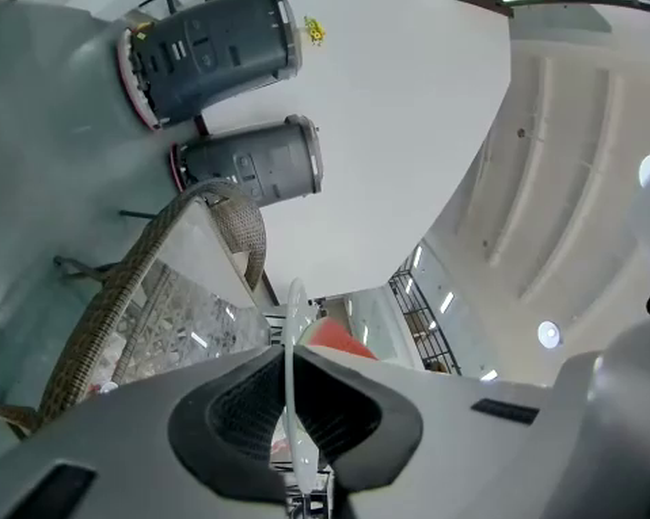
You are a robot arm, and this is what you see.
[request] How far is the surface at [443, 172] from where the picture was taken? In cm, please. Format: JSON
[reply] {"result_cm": 220.2}
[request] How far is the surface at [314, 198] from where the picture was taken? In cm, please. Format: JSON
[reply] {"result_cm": 217.5}
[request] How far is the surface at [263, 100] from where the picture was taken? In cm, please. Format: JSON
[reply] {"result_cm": 139.7}
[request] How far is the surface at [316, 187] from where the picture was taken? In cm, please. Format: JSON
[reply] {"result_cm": 135.8}
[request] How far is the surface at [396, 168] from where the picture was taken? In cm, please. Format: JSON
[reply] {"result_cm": 208.0}
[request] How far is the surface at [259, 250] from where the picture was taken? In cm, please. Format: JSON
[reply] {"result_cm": 88.5}
